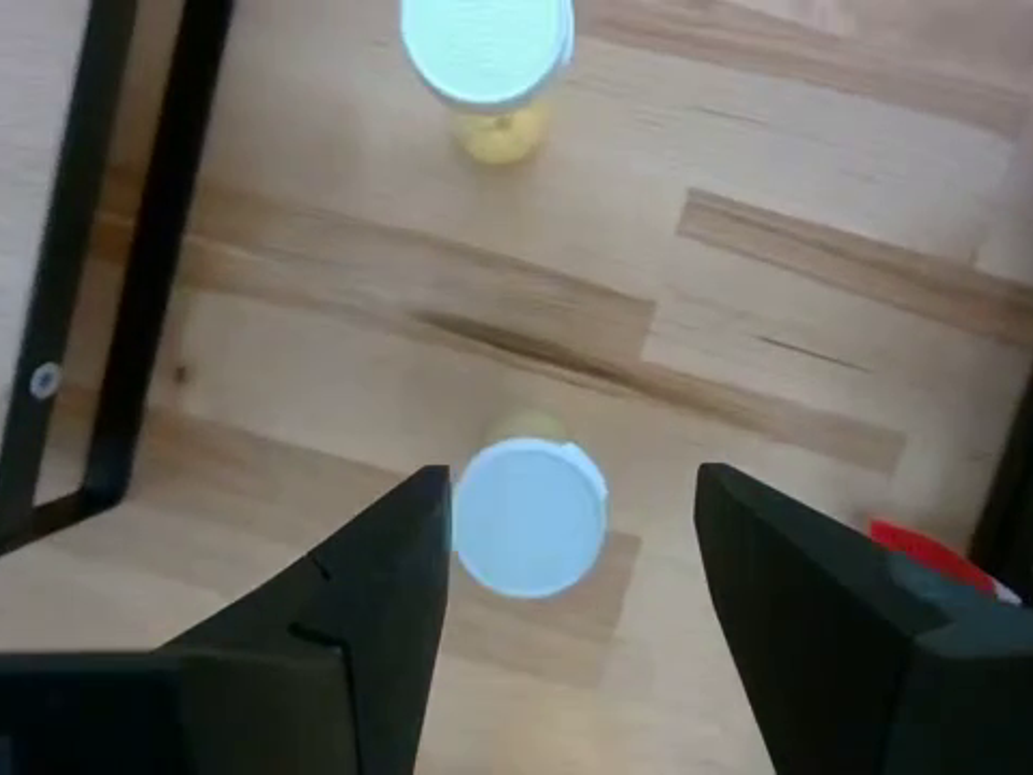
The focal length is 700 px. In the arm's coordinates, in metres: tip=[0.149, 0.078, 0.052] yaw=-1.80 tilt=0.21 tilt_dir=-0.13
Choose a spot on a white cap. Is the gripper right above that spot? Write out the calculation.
White cap: at (530, 504)
Spot straight below the gripper: (587, 495)
Error right in the image ~ -0.009 m
Error up in the image ~ -0.001 m
Image right, in the arm's axes = (cos(yaw), sin(yaw)) = (cos(-1.80), sin(-1.80)) = (-0.227, -0.974)
Image up, in the arm's axes = (-sin(yaw), cos(yaw)) = (0.974, -0.227)
Move = error right * image right + error up * image up = -0.009 * (-0.227, -0.974) + (-0.001) * (0.974, -0.227) = (0.001, 0.009) m
New position = tip + move = (0.149, 0.078) + (0.001, 0.009) = (0.150, 0.087) m
Length of the move = sqrt(0.001**2 + 0.009**2) = 0.009 m
Lined up (within 0.02 m)? 0.009 < 0.02, so yes
